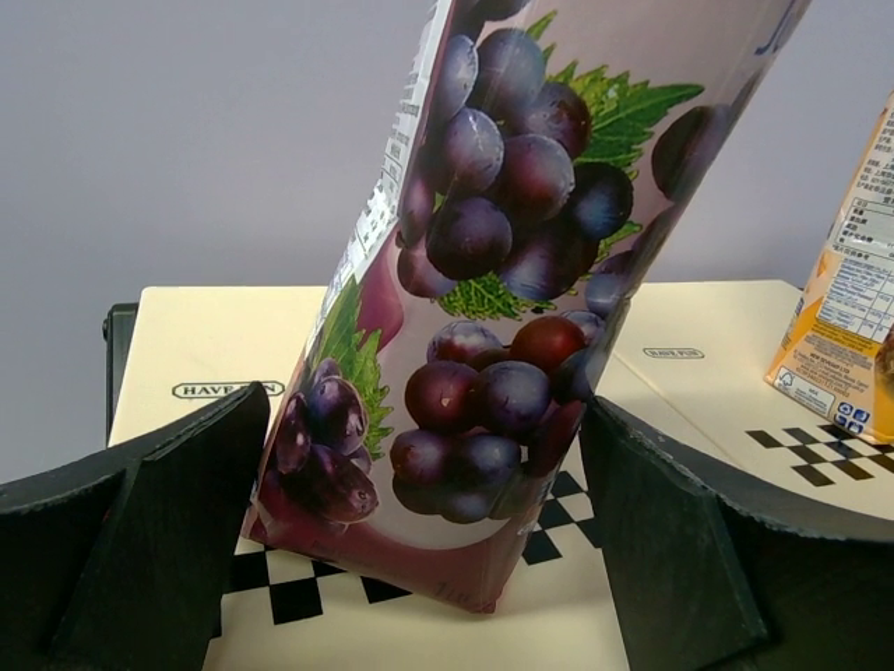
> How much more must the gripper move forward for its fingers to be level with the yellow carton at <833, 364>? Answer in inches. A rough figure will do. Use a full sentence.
The yellow carton at <833, 364> lies ahead of the gripper tips, along the gripper axis, by 3 in.
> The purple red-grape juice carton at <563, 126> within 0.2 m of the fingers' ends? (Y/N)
Y
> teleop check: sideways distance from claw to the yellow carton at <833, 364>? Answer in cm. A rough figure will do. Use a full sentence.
In the left-right direction, the yellow carton at <833, 364> is displaced from the claw by 19 cm right.
